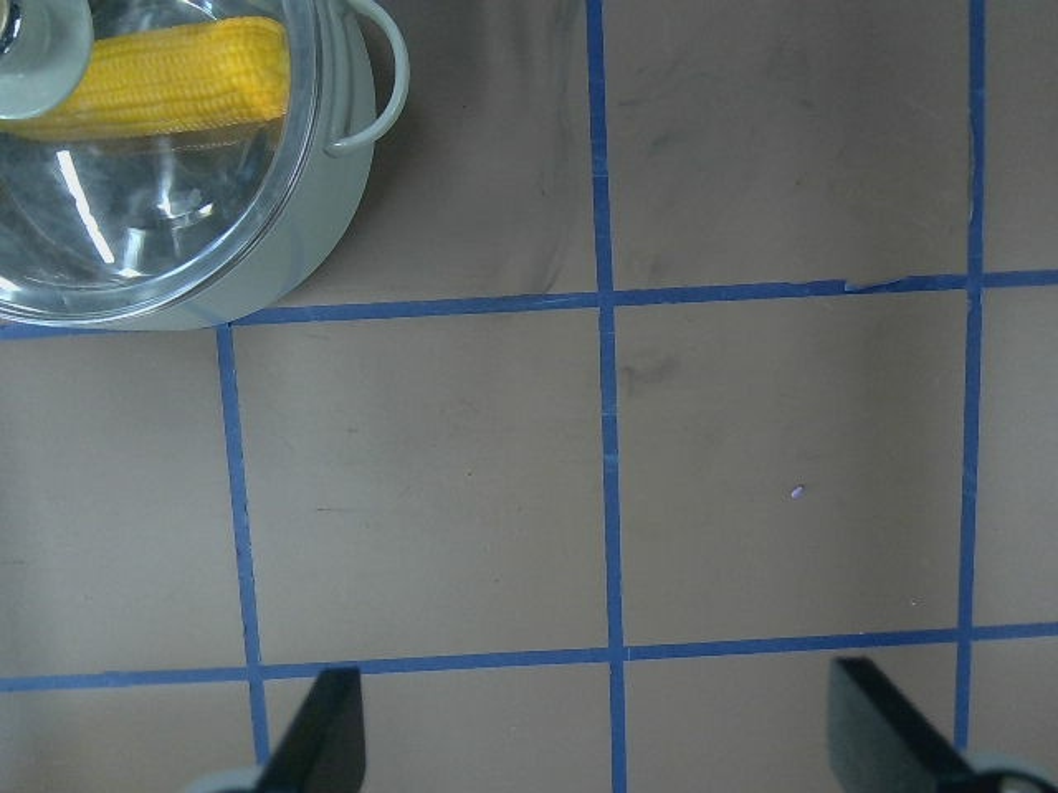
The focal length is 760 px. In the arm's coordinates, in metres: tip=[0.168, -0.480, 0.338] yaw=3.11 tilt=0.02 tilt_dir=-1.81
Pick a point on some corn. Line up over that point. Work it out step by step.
Corn: pixel (167, 75)
Going straight down, the gripper lands at: (551, 448)
Gap right in the picture ~ -0.193 m
Gap up in the picture ~ 0.207 m
Picture right, in the arm's axes = (cos(yaw), sin(yaw)) = (cos(3.11), sin(3.11)) = (-1.000, 0.032)
Picture up, in the arm's axes = (-sin(yaw), cos(yaw)) = (-0.032, -1.000)
Move = gap right * picture right + gap up * picture up = -0.193 * (-1.000, 0.032) + 0.207 * (-0.032, -1.000) = (0.186, -0.213) m
New position = tip + move = (0.168, -0.480) + (0.186, -0.213) = (0.354, -0.693) m
Distance to move = sqrt(0.186**2 + (-0.213)**2) = 0.283 m
Lined up before the move (within 0.02 m)? 0.283 >= 0.02, so no
